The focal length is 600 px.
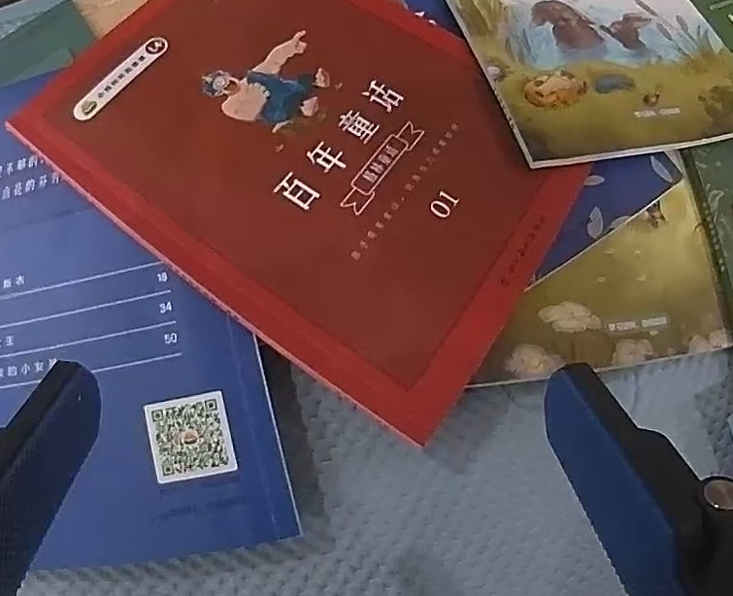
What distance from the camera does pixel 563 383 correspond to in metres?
0.109

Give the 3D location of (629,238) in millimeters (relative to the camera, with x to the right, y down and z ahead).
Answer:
(117, -23, 249)

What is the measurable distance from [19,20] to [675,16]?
381mm

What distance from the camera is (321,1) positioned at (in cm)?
26.4

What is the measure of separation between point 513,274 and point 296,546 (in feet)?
0.425

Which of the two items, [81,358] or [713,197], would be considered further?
[713,197]

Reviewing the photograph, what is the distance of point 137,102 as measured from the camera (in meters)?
0.238

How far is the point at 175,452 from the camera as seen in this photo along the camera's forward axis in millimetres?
200

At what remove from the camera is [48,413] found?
3.57 inches

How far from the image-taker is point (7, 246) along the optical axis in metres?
0.218

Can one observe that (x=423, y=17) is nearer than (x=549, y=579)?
No

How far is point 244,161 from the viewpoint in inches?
9.13

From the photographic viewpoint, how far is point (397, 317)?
215 millimetres

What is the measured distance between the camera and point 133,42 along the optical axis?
9.83 inches

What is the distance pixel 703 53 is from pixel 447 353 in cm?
23.0

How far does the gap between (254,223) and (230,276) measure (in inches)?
0.90

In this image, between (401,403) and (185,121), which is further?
(185,121)

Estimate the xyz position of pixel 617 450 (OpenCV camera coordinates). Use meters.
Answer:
(0.040, 0.025, 0.087)

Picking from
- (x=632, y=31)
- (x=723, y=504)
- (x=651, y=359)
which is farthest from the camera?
(x=632, y=31)

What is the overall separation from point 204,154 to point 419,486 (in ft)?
0.510

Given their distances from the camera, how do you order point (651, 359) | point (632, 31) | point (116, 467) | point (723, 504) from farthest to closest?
point (632, 31) → point (651, 359) → point (116, 467) → point (723, 504)

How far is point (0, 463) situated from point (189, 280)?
0.463 ft

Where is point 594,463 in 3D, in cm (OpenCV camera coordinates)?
(3.9, 2.9, 9.5)
